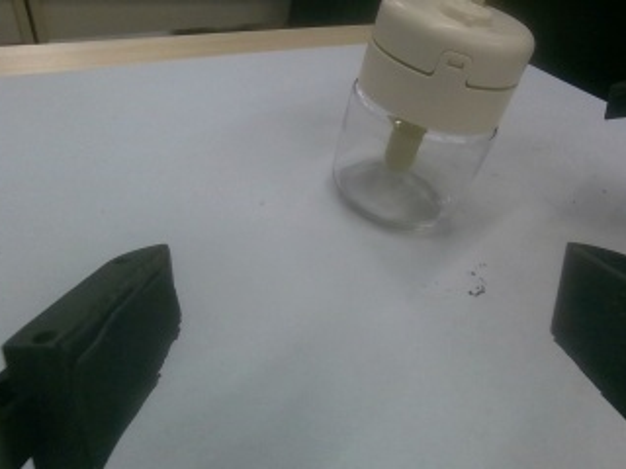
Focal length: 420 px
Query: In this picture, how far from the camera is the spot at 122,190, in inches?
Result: The camera is 9.2 in from the spot at 122,190.
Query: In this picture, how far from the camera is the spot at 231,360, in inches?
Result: The camera is 6.8 in from the spot at 231,360.
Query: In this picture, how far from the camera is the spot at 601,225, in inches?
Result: The camera is 11.9 in from the spot at 601,225.
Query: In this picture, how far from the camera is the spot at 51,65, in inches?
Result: The camera is 13.7 in from the spot at 51,65.
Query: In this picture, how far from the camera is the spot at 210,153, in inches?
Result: The camera is 10.7 in from the spot at 210,153.
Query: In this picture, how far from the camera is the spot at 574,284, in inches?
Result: The camera is 3.3 in from the spot at 574,284.
